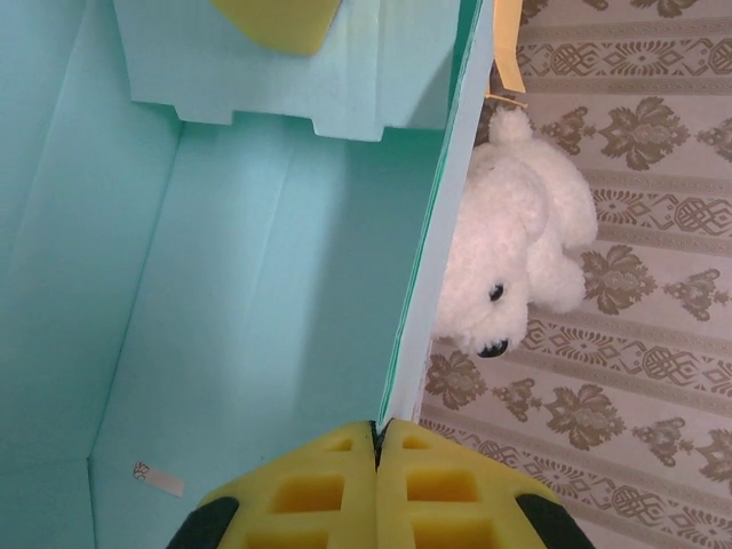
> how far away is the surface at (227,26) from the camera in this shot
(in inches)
4.2 inches, roughly.
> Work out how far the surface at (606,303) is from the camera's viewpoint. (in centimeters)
Maybe 43.8 centimeters.
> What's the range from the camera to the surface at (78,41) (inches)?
Maybe 4.3 inches.
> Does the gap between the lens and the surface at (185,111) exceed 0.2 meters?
no
